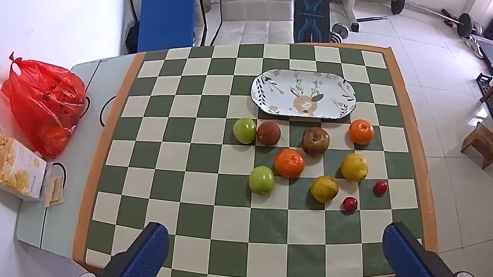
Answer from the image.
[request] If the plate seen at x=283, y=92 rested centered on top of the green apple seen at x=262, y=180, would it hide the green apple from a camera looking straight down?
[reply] yes
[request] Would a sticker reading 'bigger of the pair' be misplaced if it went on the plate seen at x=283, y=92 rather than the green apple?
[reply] no
